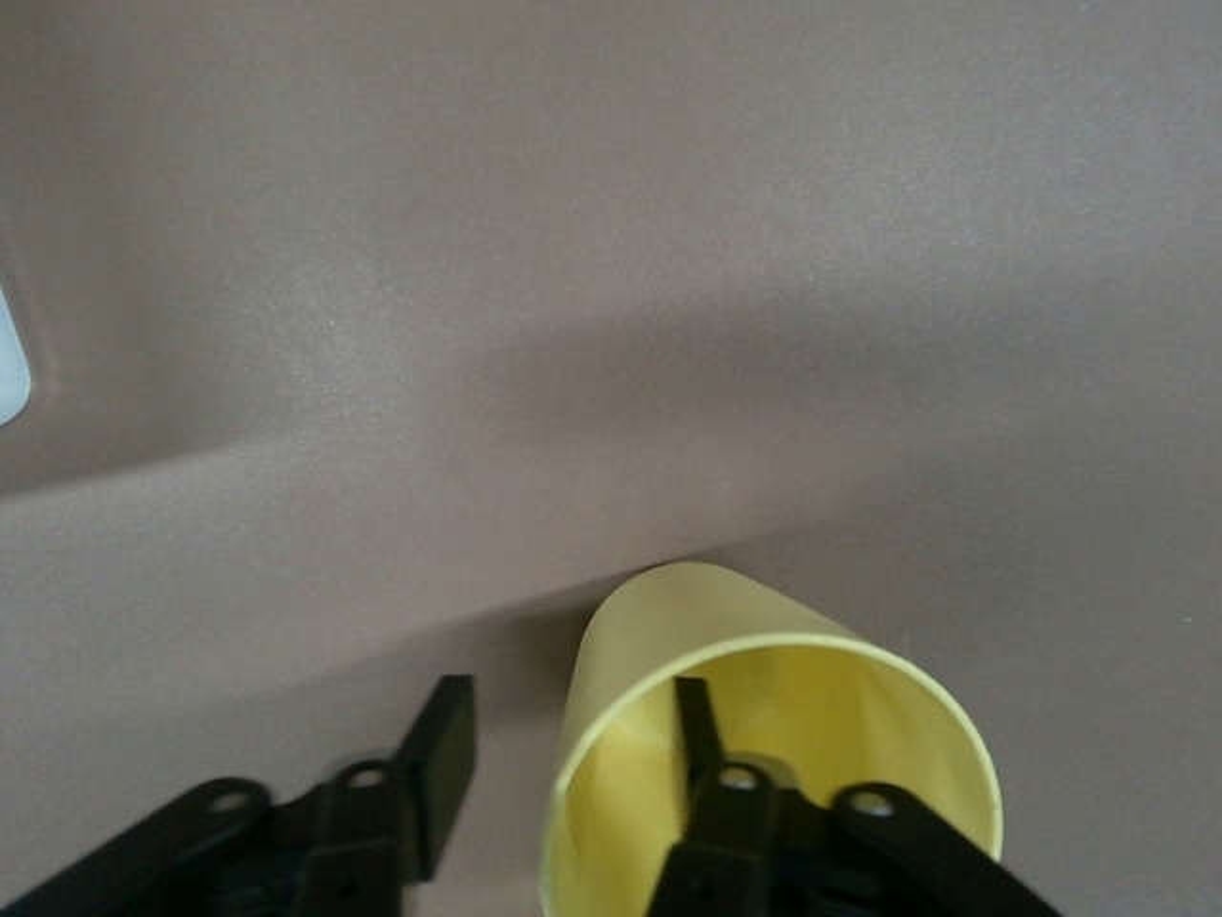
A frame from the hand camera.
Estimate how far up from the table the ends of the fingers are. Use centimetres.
3.2 cm
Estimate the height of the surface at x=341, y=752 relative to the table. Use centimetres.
0.0 cm
